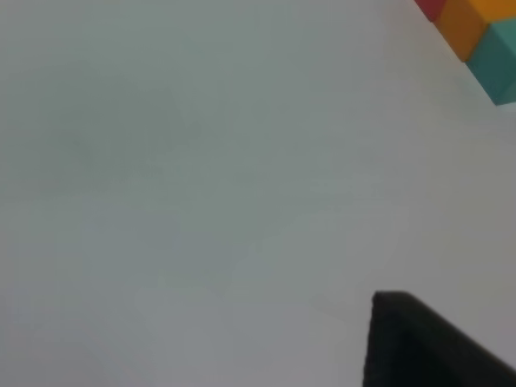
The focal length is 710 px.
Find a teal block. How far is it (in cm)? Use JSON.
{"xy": [502, 63], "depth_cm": 44.1}
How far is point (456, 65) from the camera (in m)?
0.47
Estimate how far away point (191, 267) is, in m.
0.38
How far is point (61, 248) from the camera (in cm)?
37.7
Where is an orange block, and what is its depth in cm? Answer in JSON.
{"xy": [483, 0], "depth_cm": 45.7}
